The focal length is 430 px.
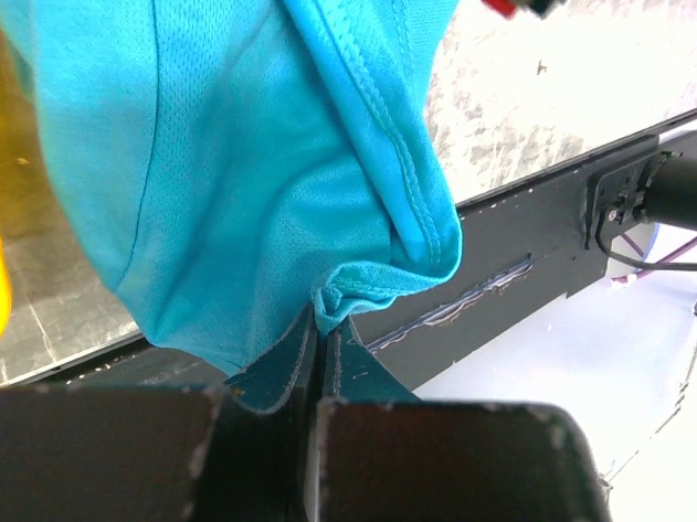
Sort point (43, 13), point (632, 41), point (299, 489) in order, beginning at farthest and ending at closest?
1. point (632, 41)
2. point (43, 13)
3. point (299, 489)

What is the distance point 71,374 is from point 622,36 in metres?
0.42

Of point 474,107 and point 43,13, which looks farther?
point 474,107

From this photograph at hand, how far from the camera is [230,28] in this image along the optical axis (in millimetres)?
137

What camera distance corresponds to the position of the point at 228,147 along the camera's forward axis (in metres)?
0.15

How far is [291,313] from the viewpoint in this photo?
146 mm

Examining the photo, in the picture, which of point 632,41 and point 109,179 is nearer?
point 109,179

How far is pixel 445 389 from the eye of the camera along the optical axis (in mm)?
339

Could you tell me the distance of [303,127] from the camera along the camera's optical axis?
156 millimetres

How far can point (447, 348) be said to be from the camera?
323mm

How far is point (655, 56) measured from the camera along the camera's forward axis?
1.193ft

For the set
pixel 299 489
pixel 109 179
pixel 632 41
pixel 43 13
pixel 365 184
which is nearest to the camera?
pixel 299 489

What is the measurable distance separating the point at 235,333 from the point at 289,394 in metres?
0.09

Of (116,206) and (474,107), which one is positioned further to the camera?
(474,107)

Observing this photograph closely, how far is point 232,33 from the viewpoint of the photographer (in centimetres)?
13.8

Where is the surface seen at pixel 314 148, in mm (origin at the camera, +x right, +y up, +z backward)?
(-12, 41, -157)

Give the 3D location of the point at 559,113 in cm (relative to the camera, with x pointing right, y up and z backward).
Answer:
(15.4, 10.8, -31.5)

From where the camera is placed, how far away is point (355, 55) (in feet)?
0.46

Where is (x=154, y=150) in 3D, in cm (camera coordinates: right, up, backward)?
(-6.1, 3.5, -13.6)

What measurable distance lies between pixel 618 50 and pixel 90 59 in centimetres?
36.7

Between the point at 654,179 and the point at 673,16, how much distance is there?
0.13 m

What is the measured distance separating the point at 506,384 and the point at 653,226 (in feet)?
0.80

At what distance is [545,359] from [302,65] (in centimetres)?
37.7
